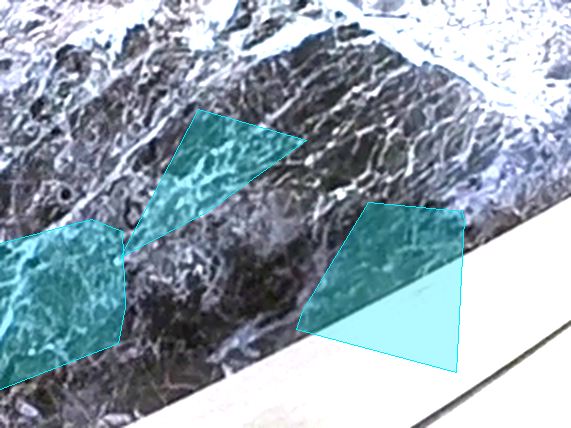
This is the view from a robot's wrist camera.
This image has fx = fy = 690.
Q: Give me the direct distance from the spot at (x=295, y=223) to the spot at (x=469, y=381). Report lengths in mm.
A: 49 mm
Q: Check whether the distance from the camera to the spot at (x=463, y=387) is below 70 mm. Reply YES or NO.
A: NO
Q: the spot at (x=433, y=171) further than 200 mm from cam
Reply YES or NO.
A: NO
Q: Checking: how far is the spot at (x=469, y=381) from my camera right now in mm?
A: 128 mm
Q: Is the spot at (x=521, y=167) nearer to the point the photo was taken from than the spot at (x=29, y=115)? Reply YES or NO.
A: NO
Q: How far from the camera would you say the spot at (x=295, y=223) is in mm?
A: 146 mm
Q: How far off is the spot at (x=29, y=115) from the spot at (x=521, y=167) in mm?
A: 120 mm
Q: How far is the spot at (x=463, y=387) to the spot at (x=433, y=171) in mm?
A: 55 mm
